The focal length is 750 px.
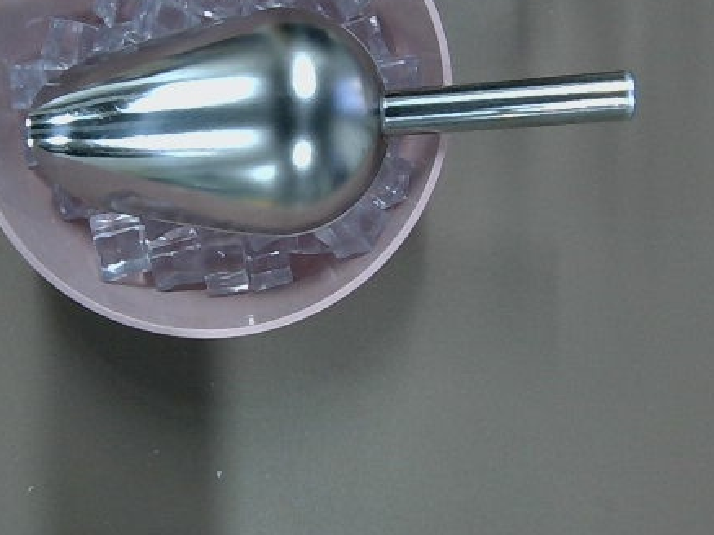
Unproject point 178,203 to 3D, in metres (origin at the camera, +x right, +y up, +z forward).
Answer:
(-0.075, 0.027, 0.315)

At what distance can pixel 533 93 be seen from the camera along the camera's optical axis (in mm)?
286

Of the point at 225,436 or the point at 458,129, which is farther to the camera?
the point at 225,436

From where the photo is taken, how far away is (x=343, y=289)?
0.307 metres

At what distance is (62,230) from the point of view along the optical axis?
330mm

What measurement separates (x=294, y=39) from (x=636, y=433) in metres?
0.275

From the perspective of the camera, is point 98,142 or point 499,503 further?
point 499,503

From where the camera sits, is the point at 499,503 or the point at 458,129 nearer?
the point at 458,129

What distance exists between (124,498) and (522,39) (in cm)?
32.4

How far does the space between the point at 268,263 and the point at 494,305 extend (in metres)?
0.130

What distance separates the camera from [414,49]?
33.4 centimetres

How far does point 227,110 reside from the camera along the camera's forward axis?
294mm

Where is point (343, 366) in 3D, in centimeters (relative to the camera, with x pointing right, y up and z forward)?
(-0.7, -5.2, 40.3)

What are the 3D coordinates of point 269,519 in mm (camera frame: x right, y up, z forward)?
(-46, -132, 400)

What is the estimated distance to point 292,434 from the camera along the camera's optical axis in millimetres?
401

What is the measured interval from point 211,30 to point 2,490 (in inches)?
10.30

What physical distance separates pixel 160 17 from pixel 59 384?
19.6cm

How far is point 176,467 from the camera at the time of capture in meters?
0.397

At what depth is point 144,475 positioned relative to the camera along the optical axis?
0.396 meters

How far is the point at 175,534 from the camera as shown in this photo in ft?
1.302

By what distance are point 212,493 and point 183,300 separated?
0.117 meters

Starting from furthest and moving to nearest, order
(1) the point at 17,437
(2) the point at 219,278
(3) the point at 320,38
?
(1) the point at 17,437 → (2) the point at 219,278 → (3) the point at 320,38

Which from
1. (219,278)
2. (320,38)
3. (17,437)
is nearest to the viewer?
(320,38)
